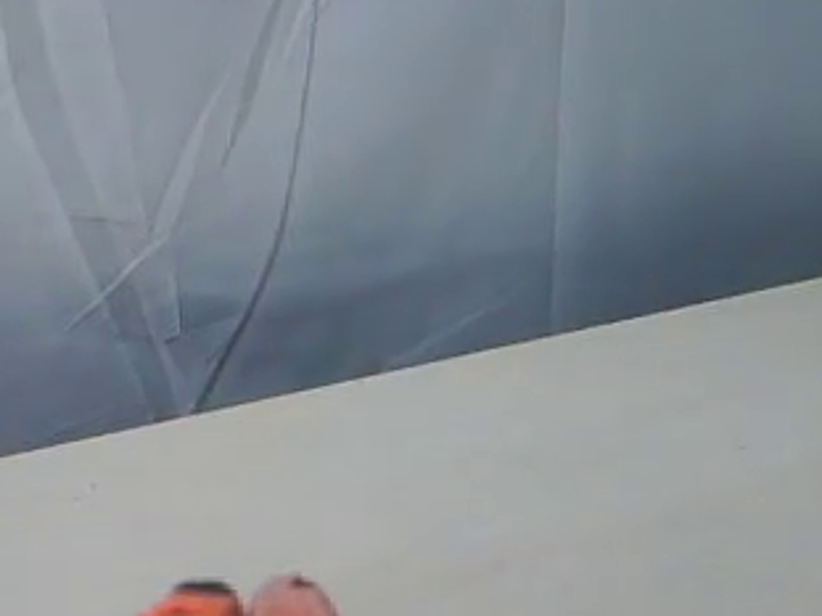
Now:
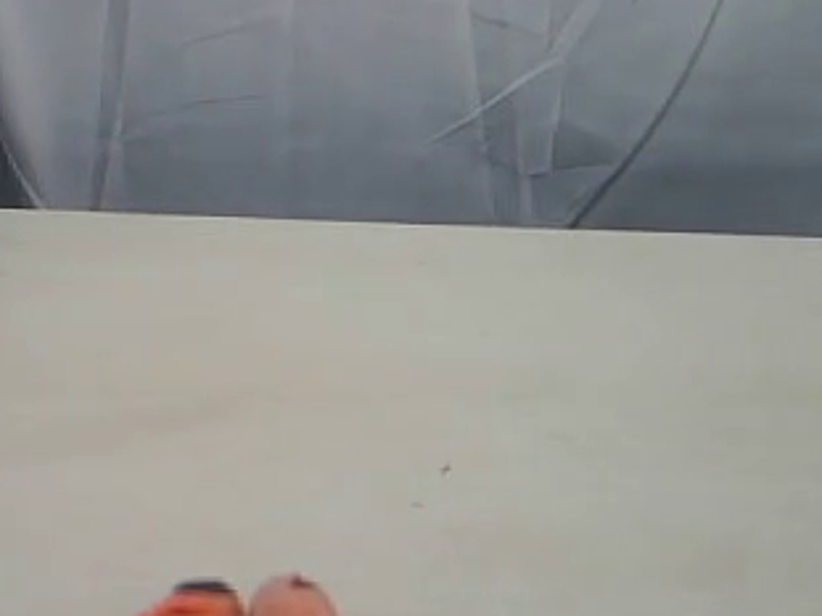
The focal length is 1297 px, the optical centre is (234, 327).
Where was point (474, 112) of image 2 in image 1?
[96, 299]
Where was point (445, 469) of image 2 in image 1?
out of view
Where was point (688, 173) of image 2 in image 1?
[306, 308]
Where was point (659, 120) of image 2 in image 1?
[268, 270]
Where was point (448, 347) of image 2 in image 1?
[110, 613]
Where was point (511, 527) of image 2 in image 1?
out of view
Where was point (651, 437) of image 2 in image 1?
out of view
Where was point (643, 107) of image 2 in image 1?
[251, 262]
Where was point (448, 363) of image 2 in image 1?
out of view
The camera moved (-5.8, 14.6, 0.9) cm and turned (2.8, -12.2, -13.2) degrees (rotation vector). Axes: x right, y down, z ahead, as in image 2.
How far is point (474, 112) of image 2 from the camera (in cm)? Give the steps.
In image 1: (96, 299)
Lens distortion: small
Corrected for the turn = (96, 299) rotated by (-2.8, 12.2, 13.2) degrees = (374, 363)
Disparity in y = 363 − 112 = 251 px
Pixels from centre = 363 − 327 = 36 px
Depth = (focal length × move down − pixels from centre × move ahead) / disparity = (1297 × 14.6 − 36 × 0.9) / 251 = (18936.2 − 32.4) / 251 = 18903.8 / 251 = 75.3 cm
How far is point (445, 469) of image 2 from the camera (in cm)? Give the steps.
In image 1: out of view, so can't triangulate
Estimated depth ≈ 49.1 cm
